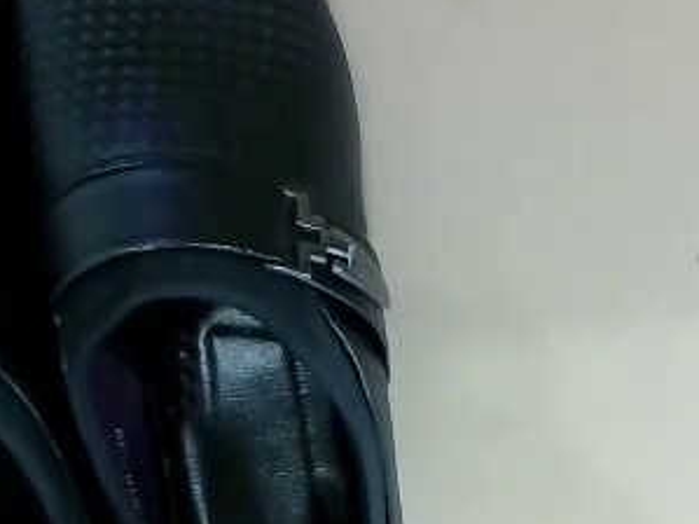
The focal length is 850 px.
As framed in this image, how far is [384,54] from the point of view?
0.855 ft

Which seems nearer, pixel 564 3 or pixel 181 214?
pixel 181 214

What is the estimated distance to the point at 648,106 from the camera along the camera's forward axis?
0.269m

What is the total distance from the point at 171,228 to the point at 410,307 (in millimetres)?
117

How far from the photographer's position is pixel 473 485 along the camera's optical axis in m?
0.284

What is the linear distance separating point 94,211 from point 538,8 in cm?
16.0

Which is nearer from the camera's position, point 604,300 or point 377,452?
point 377,452

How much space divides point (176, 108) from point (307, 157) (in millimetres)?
34

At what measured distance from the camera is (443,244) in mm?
271

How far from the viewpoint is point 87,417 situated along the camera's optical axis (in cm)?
17.4

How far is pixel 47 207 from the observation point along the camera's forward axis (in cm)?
18.1

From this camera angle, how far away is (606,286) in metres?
0.277

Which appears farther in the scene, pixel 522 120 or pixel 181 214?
pixel 522 120

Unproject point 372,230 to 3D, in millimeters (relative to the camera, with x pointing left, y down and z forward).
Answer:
(-7, -10, 269)

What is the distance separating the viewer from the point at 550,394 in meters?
0.281

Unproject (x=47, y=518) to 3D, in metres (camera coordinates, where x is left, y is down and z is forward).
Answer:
(0.071, 0.058, 0.184)

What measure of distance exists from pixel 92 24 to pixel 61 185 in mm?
44
